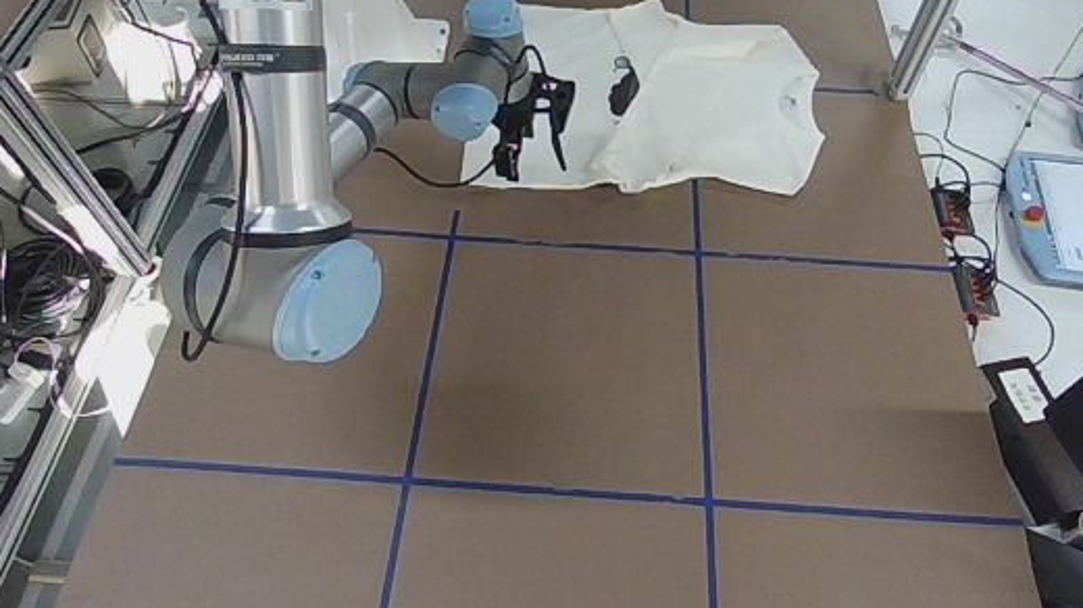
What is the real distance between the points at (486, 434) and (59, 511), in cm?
135.6
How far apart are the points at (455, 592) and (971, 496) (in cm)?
67.6
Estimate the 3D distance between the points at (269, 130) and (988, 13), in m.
1.713
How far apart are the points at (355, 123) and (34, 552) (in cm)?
151.8
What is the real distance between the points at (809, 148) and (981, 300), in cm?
37.9
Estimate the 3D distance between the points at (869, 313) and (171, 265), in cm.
95.3
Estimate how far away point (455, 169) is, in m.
1.339
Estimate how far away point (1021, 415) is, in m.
1.109
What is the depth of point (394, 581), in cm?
94.6
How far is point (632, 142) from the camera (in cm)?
135.5
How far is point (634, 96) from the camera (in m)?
1.424
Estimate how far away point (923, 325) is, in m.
1.155
